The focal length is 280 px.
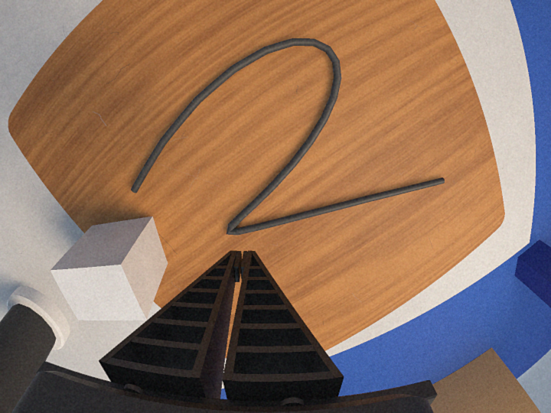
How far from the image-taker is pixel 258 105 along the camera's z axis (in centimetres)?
18.4

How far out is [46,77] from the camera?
151 mm

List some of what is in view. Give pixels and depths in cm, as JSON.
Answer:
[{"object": "block", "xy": [112, 271], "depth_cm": 14.4}]

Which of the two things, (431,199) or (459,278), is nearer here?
(431,199)

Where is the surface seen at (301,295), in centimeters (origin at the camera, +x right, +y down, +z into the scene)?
(2.5, 8.4, 25.2)

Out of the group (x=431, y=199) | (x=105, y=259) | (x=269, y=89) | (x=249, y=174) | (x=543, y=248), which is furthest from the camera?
(x=543, y=248)

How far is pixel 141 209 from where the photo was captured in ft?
0.667

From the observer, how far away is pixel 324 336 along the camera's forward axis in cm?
28.0

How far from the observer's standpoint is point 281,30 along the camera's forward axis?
0.165 metres

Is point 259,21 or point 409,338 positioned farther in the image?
point 409,338

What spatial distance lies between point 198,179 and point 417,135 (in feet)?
0.589

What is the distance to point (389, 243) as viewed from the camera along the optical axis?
241 millimetres

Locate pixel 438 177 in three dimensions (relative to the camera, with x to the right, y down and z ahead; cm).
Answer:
(14.8, -2.7, 22.1)

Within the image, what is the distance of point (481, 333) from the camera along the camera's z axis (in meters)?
1.531

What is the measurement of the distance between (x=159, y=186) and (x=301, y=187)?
109 mm

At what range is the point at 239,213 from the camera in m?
0.210

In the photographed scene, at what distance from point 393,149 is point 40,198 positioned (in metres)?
0.312

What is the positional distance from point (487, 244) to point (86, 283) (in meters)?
0.398
